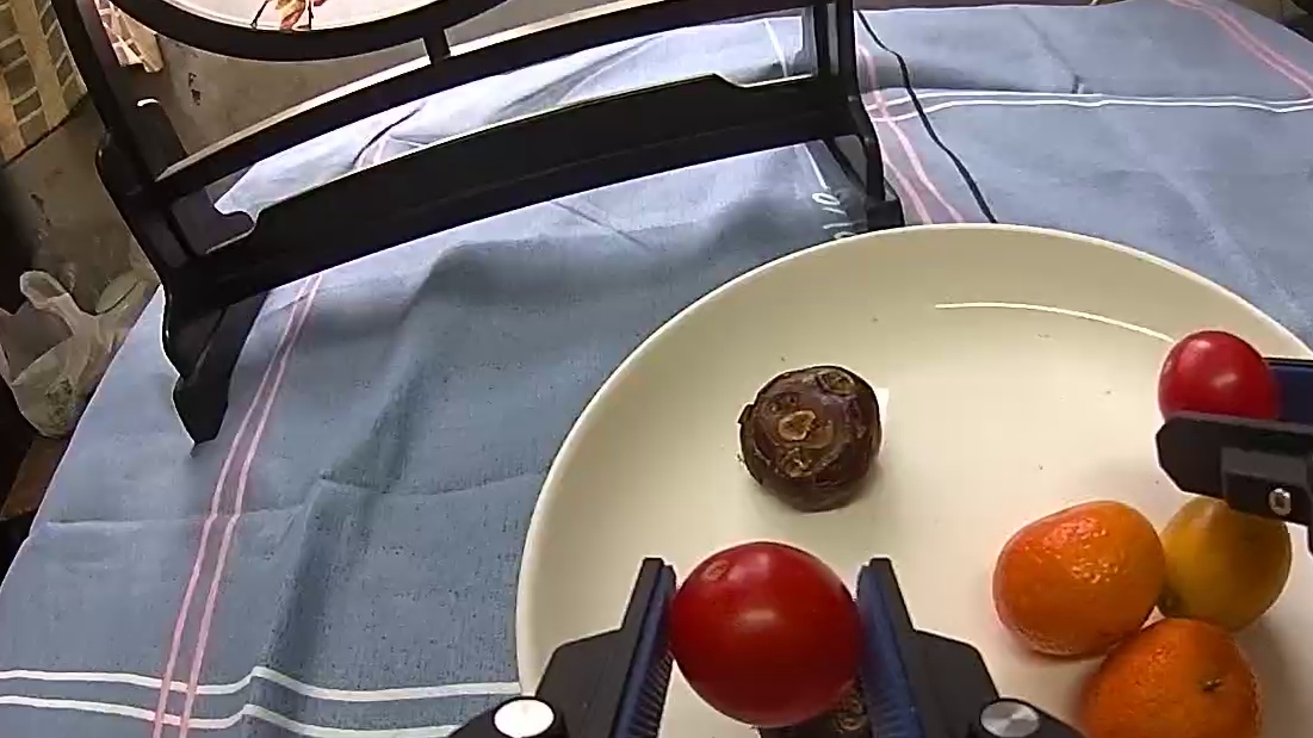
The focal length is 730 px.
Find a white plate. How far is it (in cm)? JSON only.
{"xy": [1008, 352], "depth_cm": 24.4}
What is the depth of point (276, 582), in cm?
20.8
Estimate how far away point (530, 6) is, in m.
0.856
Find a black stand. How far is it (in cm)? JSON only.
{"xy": [212, 260], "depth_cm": 29.9}
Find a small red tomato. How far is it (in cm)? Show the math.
Position in the image: (762, 626)
Edges: (703, 697), (830, 570)
Apparent size = sqrt((830 - 703)^2 + (697 - 570)^2) = 180 px
Physical size ≈ 2.7 cm
Distance = focal length * physical size / apparent size = 730 * 2.7 / 180 = 11.0 cm
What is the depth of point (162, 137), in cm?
26.1
